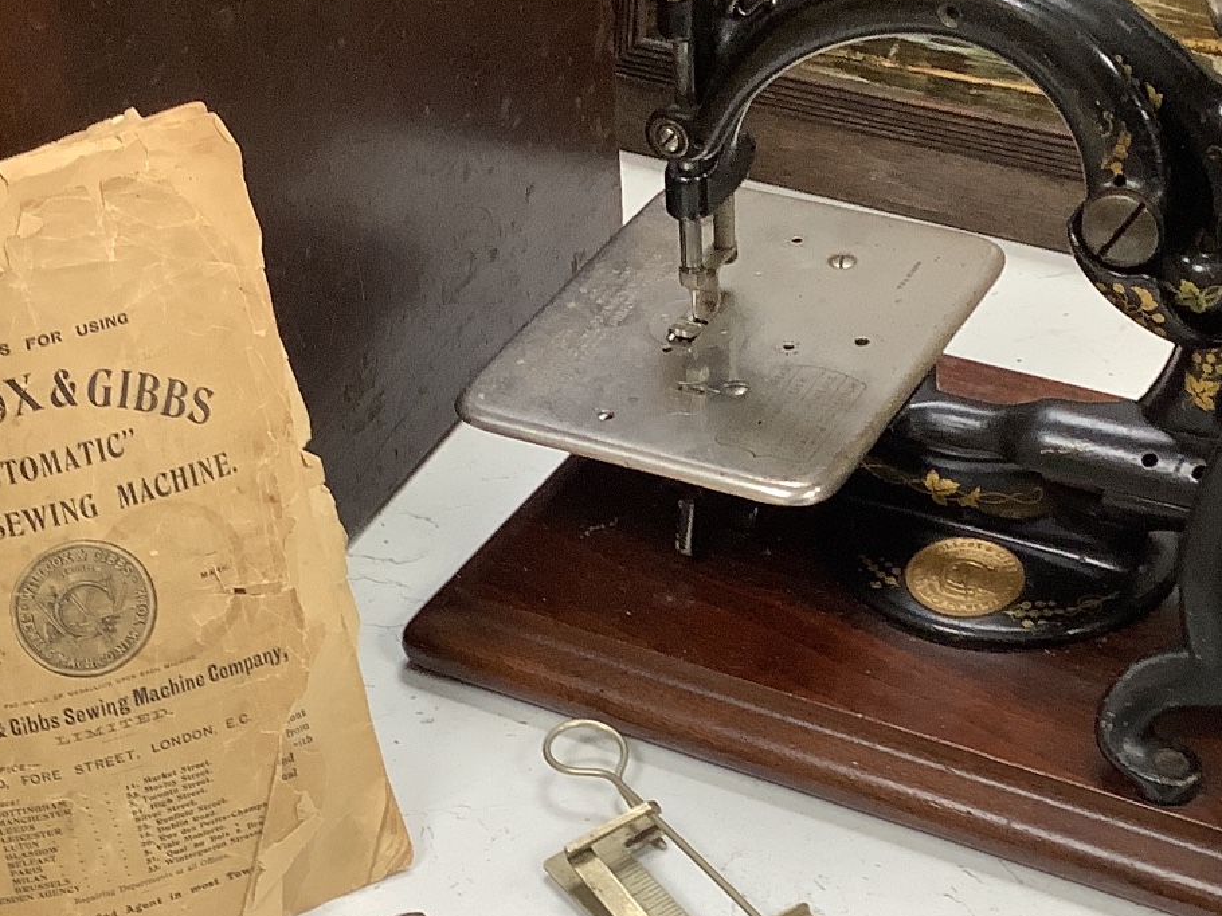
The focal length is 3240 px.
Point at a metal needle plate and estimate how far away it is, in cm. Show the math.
Pixel: (771, 348)
Endpoints: (462, 414), (997, 276)
Span in the image = √((997 − 462)² + (414 − 276)²) = 553 px
Real span ≈ 13.9 cm
Depth = focal length × real span / span in the image = 3240 × 13.9 / 553 = 81.4 cm
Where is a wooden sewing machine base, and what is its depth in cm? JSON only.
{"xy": [1021, 724], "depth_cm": 78.0}
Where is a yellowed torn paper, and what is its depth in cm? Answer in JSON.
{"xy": [39, 579], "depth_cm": 69.6}
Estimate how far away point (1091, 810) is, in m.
0.76
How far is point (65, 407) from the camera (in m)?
0.69
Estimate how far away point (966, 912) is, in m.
0.76
